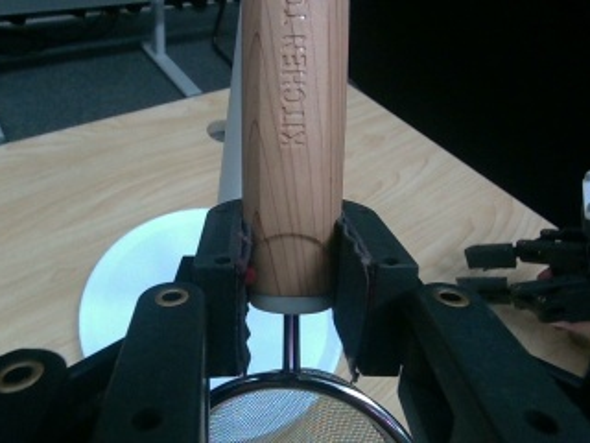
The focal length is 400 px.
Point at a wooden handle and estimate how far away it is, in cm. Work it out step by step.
Position in the image: (295, 30)
Edge pixels: (244, 156), (342, 156)
Apparent size = 342 − 244 = 98 px
Physical size ≈ 2.3 cm
Depth = focal length × physical size ÷ apparent size = 400 × 2.3 ÷ 98 = 9.4 cm
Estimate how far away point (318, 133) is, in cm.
9.0
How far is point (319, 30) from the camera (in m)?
0.087
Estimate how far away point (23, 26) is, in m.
1.831
